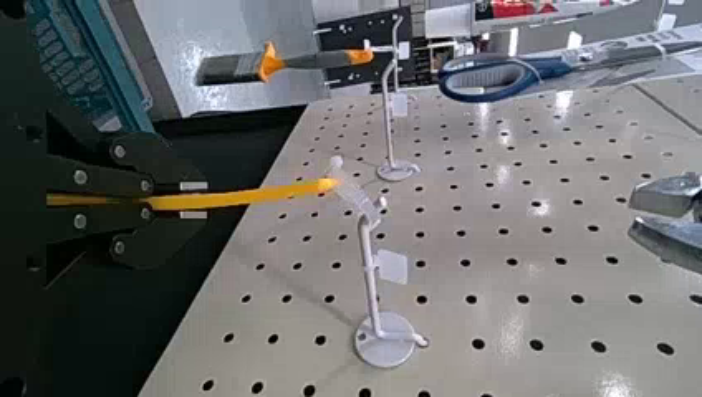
From the camera's viewpoint, is point (45, 32) closer in than the white hook at (370, 273)?
=> No.
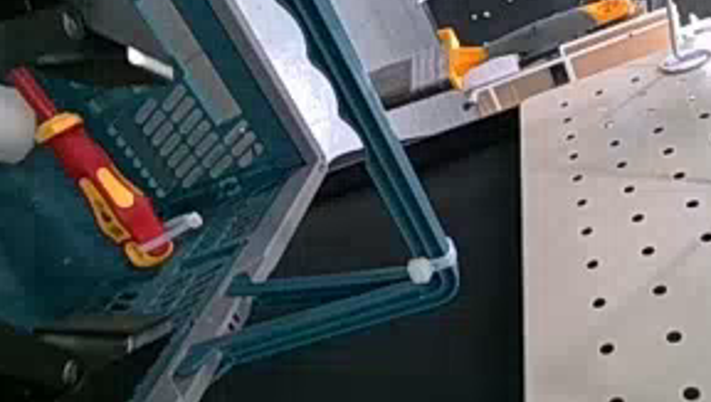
From the camera's viewpoint, is point (213, 28) closer in than point (623, 321)?
=> No.
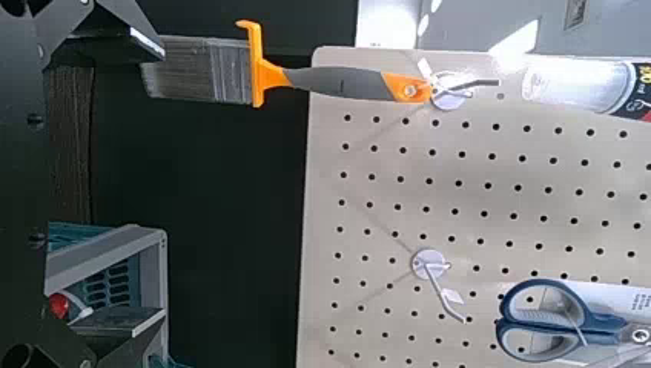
From the camera's viewpoint, is point (433, 327) closer in than point (409, 92)?
=> No.
